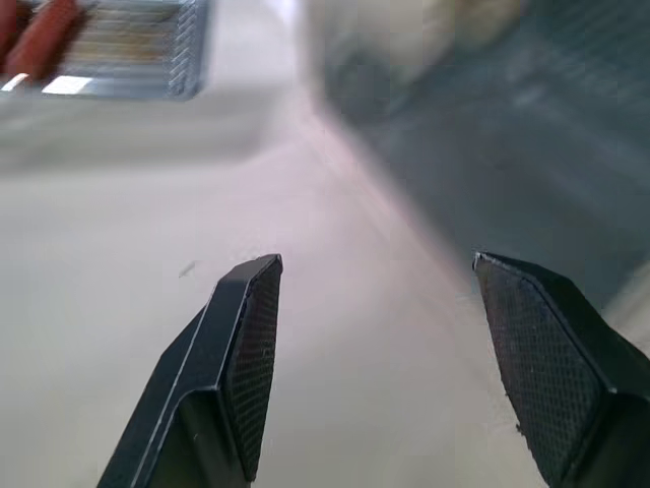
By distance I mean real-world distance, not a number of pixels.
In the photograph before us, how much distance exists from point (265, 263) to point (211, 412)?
0.035 meters

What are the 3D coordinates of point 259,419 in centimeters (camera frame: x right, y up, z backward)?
(-1.1, -3.3, -7.5)

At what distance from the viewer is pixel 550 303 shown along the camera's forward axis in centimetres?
6.9

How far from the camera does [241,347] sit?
66 mm

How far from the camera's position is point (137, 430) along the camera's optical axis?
0.055m

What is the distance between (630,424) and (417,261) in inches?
7.42

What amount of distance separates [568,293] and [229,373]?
6.0 centimetres

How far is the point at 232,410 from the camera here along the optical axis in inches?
2.40

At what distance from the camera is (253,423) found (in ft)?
0.234

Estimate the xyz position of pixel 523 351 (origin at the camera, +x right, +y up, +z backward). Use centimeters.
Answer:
(3.9, -2.1, -7.7)

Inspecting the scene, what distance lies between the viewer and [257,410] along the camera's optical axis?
0.074 m

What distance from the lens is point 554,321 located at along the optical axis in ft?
0.220

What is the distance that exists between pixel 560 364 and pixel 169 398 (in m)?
0.062

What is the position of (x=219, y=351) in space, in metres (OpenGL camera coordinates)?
(-0.016, -0.017, -0.063)

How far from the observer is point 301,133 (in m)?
0.349

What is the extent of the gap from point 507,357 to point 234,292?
2.30 inches

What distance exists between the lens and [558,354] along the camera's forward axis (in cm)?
6.6
